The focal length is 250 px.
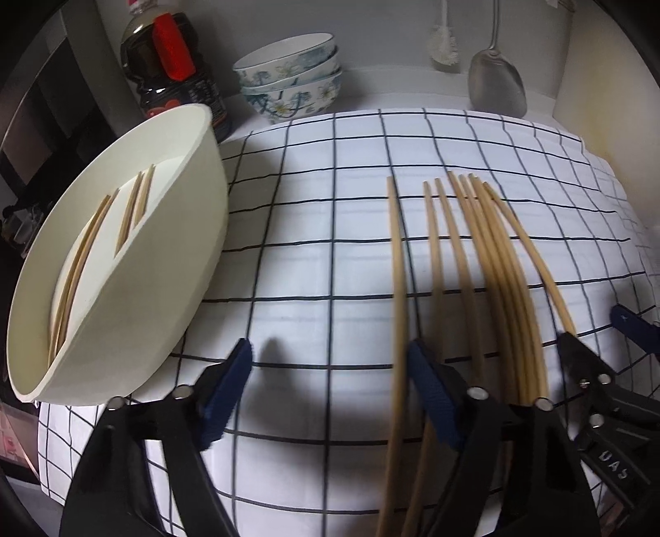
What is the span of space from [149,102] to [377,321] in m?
0.333

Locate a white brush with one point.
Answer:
(444,41)

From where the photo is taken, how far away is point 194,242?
11.8cm

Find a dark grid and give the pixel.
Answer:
[330, 231]

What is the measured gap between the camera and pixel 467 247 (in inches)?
5.74

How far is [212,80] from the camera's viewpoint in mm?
217

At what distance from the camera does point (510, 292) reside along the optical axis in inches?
4.94

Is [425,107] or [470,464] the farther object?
[425,107]

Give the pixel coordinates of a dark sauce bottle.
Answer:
(173,70)

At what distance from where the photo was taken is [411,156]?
0.642 feet

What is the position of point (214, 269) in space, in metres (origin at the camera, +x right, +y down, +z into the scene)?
(-0.075, -0.004, 0.153)

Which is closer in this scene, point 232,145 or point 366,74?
point 232,145

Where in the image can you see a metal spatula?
(495, 82)

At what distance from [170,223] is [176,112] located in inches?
6.81

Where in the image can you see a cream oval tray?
(182, 289)

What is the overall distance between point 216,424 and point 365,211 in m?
0.153

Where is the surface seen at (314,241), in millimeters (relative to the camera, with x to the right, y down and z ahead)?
(-10, -22, 162)

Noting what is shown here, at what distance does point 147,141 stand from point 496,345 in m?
0.364

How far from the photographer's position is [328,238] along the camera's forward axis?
0.163 m

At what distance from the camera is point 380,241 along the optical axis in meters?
0.157

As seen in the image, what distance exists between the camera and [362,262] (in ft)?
0.495

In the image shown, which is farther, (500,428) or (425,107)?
(425,107)
